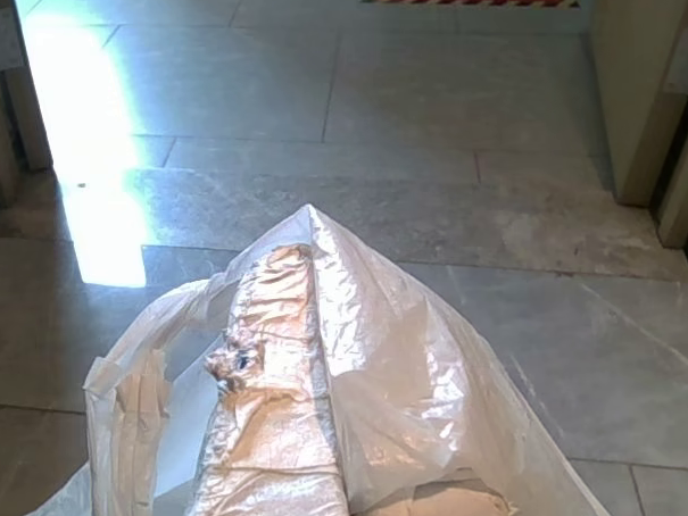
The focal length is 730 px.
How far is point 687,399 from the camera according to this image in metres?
1.003

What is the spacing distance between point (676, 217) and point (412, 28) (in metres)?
1.011

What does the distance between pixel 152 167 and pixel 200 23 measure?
762 mm

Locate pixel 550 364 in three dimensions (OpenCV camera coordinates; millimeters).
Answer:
(279, 148, 1041)

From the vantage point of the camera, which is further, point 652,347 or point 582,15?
point 582,15

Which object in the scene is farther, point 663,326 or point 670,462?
point 663,326

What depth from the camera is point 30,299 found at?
1099 mm

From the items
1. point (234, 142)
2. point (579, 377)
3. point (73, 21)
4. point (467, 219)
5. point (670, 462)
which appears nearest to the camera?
point (670, 462)

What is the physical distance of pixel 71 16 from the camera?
206.6cm

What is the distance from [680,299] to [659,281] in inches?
1.82

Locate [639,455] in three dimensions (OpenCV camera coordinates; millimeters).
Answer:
(356, 242, 926)

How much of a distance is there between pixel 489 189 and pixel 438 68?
1.771 ft

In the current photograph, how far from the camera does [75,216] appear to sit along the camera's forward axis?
50.40 inches

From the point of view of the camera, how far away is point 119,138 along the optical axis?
1.516 metres

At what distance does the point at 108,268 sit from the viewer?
45.86 inches

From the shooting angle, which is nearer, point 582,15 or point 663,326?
point 663,326

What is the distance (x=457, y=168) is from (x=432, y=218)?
181mm

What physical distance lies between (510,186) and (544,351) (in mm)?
427

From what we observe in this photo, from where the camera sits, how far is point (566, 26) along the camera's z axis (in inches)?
81.80

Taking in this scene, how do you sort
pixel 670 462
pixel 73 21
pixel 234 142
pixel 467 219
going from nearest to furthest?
pixel 670 462 → pixel 467 219 → pixel 234 142 → pixel 73 21

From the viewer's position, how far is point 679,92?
4.027 feet

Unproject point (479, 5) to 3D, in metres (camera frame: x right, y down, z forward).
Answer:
(0.370, -0.710, 2.192)

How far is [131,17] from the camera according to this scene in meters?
2.071
